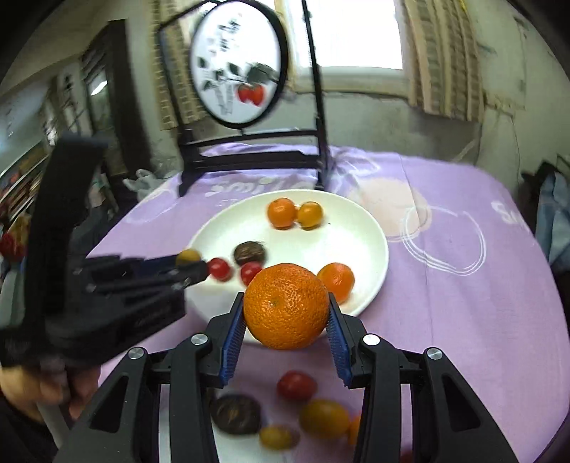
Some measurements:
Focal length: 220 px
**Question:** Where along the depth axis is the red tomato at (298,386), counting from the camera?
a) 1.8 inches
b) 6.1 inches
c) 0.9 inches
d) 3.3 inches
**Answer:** b

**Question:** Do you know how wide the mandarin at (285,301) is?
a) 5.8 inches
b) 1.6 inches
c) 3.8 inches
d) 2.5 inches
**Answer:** b

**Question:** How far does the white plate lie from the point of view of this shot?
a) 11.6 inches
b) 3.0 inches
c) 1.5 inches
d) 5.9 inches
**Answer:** a

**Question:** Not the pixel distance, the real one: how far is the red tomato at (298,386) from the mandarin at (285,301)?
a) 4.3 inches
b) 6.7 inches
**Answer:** a

